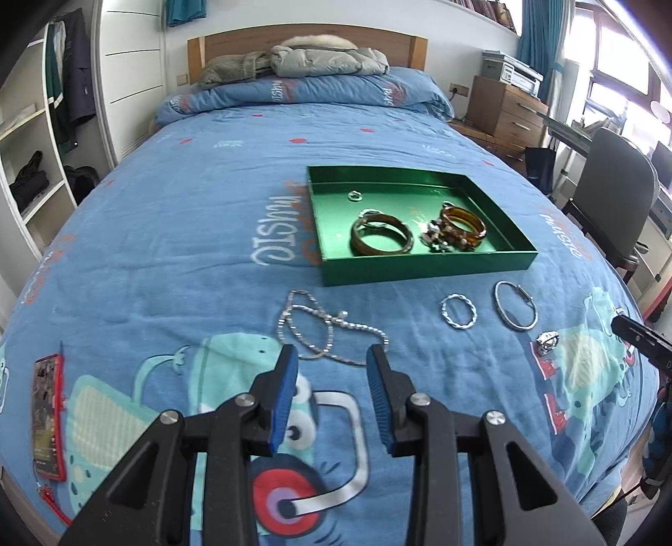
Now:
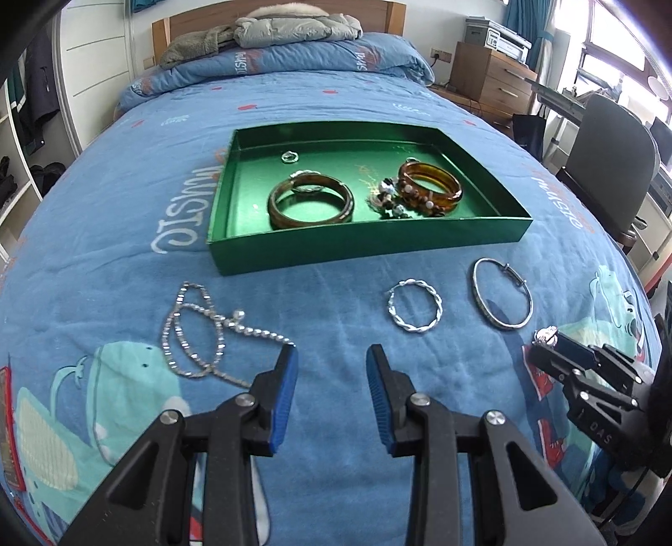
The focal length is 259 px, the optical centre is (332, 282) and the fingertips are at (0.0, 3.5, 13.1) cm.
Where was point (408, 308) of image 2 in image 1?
[454, 313]
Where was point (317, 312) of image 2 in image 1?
[397, 314]
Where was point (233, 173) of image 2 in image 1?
[312, 205]
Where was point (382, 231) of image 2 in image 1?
[434, 261]
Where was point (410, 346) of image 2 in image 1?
[458, 337]
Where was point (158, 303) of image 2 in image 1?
[268, 303]
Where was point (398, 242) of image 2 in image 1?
[444, 268]
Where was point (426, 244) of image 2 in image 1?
[463, 270]
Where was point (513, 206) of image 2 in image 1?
[523, 241]
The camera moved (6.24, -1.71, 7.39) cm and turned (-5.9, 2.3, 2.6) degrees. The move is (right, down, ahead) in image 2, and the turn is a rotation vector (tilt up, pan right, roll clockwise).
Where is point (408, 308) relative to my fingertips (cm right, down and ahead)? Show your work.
Match in image 1: (454, 313)
Lens distortion: too large to triangulate
Depth by eye ~ 17.3 cm
Right of the camera = (x - centre x) * depth / focal length = (408 - 332) * 17.3 / 259 = 5.1 cm
Down from the camera = (y - centre y) * depth / focal length = (308 - 282) * 17.3 / 259 = 1.7 cm
From the fingertips = (right, down, depth) - fingertips = (5.1, 1.7, 17.3) - (0.0, 3.5, 13.1) = (5.1, -1.8, 4.2) cm
Between the fingers? no
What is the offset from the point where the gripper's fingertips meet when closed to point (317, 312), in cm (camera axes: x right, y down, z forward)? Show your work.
Match in image 1: (397, 314)
Lens distortion: small
Without the rotation = (397, 314) rotated by (5.9, -2.3, -2.6) degrees = (386, 284)
Disparity in x = 386 - 317 = 69 px
Pixels from centre = 386 - 332 = 54 px
Depth = (focal length * move right - pixels from centre * move ahead) / disparity = (259 * 6.24 - 54 * 7.39) / 69 = (1616.16 - 399.06) / 69 = 1217.1 / 69 = 17.6 cm
Right of the camera = (x - centre x) * depth / focal length = (317 - 332) * 17.6 / 259 = -1.0 cm
Down from the camera = (y - centre y) * depth / focal length = (312 - 282) * 17.6 / 259 = 2.0 cm
From the fingertips = (right, down, depth) - fingertips = (-1.0, 2.0, 17.6) - (0.0, 3.5, 13.1) = (-1.0, -1.5, 4.5) cm
Between the fingers? no
